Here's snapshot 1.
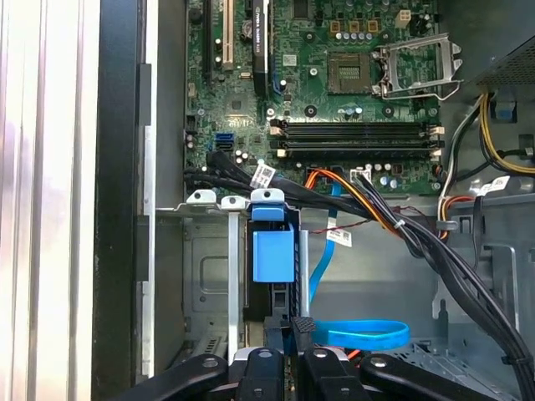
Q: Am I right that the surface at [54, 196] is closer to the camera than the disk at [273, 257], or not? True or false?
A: False.
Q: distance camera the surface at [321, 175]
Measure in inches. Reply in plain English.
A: The depth of the surface at [321, 175] is 11.3 inches.
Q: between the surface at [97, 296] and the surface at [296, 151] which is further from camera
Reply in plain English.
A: Of the surface at [97, 296] and the surface at [296, 151], the more distant from the viewpoint is the surface at [296, 151].
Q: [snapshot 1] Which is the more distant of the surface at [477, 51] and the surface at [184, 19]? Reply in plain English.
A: When the surface at [477, 51] and the surface at [184, 19] are compared by camera distance, the farther is the surface at [184, 19].
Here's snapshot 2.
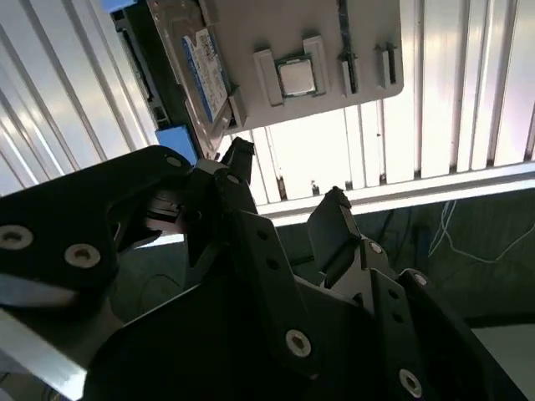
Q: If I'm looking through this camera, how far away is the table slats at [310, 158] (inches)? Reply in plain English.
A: From the viewpoint of this photo, the table slats at [310, 158] is 15.1 inches away.
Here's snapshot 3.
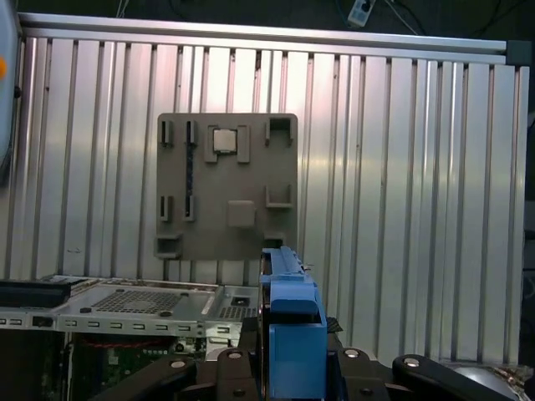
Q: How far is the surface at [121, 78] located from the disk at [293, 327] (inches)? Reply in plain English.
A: In the real scene, the surface at [121, 78] and the disk at [293, 327] are separated by 19.8 inches, point to point.
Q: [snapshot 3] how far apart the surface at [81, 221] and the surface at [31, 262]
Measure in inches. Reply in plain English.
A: The vector from the surface at [81, 221] to the surface at [31, 262] has a length of 3.8 inches.
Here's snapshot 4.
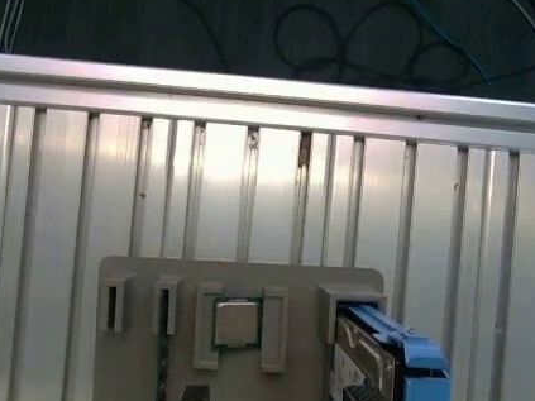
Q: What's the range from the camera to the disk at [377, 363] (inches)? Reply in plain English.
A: Looking through the camera, the disk at [377, 363] is about 9.5 inches away.
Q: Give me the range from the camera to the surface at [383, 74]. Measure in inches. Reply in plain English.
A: The surface at [383, 74] lies at roughly 49.0 inches from the camera.
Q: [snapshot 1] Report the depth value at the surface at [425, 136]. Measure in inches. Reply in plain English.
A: The surface at [425, 136] has a depth from the camera of 12.1 inches.
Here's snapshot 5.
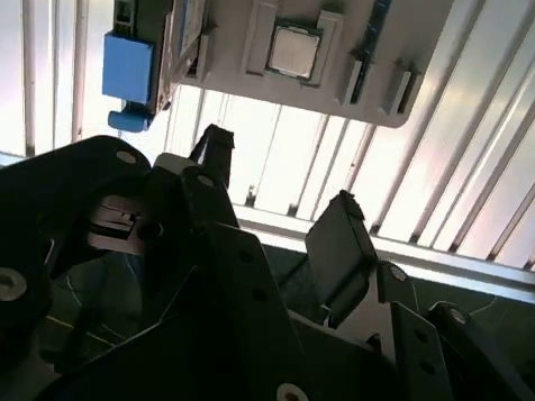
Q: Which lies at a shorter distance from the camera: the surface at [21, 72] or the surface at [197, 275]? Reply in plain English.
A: Out of the surface at [21, 72] and the surface at [197, 275], closest to the camera is the surface at [197, 275].
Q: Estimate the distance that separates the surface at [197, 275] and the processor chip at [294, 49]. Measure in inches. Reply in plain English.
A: The direct distance between the surface at [197, 275] and the processor chip at [294, 49] works out to 10.4 inches.
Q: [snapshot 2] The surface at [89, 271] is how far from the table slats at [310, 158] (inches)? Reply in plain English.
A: In the real scene, the table slats at [310, 158] and the surface at [89, 271] are separated by 13.2 inches, point to point.
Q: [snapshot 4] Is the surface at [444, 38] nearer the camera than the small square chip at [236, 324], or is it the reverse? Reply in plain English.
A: The surface at [444, 38] and the small square chip at [236, 324] differ in depth, and the closer of them is the small square chip at [236, 324].
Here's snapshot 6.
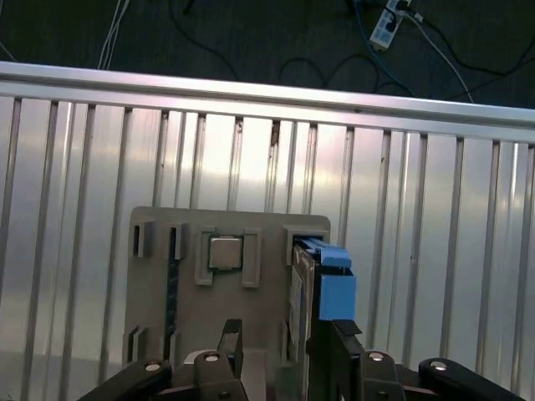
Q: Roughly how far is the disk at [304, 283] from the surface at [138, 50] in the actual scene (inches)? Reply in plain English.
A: Between the disk at [304, 283] and the surface at [138, 50], the distance is 49.5 inches.
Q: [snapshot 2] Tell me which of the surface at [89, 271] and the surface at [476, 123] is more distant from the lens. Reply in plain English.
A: When the surface at [89, 271] and the surface at [476, 123] are compared by camera distance, the farther is the surface at [476, 123].
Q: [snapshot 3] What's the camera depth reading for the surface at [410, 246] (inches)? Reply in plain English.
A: Looking through the camera, the surface at [410, 246] is about 19.5 inches away.
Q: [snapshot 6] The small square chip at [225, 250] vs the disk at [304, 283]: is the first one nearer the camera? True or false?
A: False.
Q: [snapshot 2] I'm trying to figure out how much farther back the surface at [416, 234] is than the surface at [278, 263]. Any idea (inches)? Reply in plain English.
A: With the surface at [278, 263] set to zero depth, the surface at [416, 234] sits at 53.4 inches.
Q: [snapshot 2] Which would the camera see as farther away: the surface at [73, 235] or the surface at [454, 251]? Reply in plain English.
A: Comparing how far the surface at [73, 235] and the surface at [454, 251] are from the camera, the farther is the surface at [454, 251].
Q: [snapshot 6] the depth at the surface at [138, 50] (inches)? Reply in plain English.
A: The z-distance from the camera to the surface at [138, 50] is 47.3 inches.
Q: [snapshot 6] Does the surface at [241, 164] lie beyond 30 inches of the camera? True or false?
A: False.
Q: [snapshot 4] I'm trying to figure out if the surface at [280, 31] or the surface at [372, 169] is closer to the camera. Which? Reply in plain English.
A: Between the surface at [280, 31] and the surface at [372, 169], the one that comes first in depth is the surface at [372, 169].
